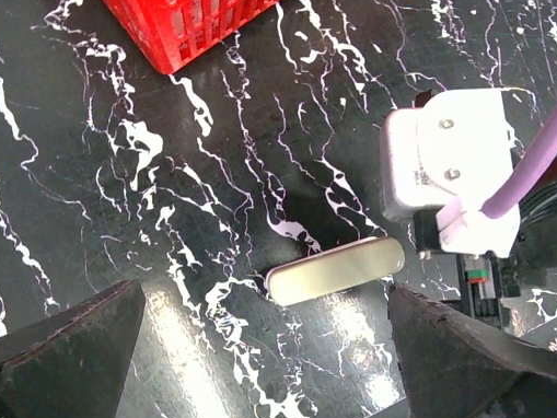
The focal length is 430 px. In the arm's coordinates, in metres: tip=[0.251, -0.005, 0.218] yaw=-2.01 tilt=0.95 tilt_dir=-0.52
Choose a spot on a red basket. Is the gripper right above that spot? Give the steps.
Red basket: at (176, 12)
Spot straight below the gripper: (235, 278)
Error right in the image: about -0.043 m
Error up in the image: about 0.160 m
Image right, in the arm's axes = (cos(yaw), sin(yaw)) = (cos(-2.01), sin(-2.01)) = (-0.425, -0.905)
Image up, in the arm's axes = (-sin(yaw), cos(yaw)) = (0.905, -0.425)
Move = error right * image right + error up * image up = -0.043 * (-0.425, -0.905) + 0.160 * (0.905, -0.425) = (0.163, -0.029) m
Goal = tip + move = (0.251, -0.005) + (0.163, -0.029) = (0.414, -0.034) m
Length of the move = sqrt(0.163^2 + (-0.029)^2) = 0.166 m
Lined up (within 0.02 m)? 0.166 >= 0.02, so no
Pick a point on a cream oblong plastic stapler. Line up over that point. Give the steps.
Cream oblong plastic stapler: at (361, 262)
Spot straight below the gripper: (235, 278)
Error right in the image: about 0.092 m
Error up in the image: about 0.014 m
Image right, in the arm's axes = (cos(yaw), sin(yaw)) = (cos(-2.01), sin(-2.01)) = (-0.425, -0.905)
Image up, in the arm's axes = (-sin(yaw), cos(yaw)) = (0.905, -0.425)
Move = error right * image right + error up * image up = 0.092 * (-0.425, -0.905) + 0.014 * (0.905, -0.425) = (-0.026, -0.089) m
Goal = tip + move = (0.251, -0.005) + (-0.026, -0.089) = (0.225, -0.094) m
Length of the move = sqrt((-0.026)^2 + (-0.089)^2) = 0.093 m
Lined up before the move (within 0.02 m)? 0.093 >= 0.02, so no
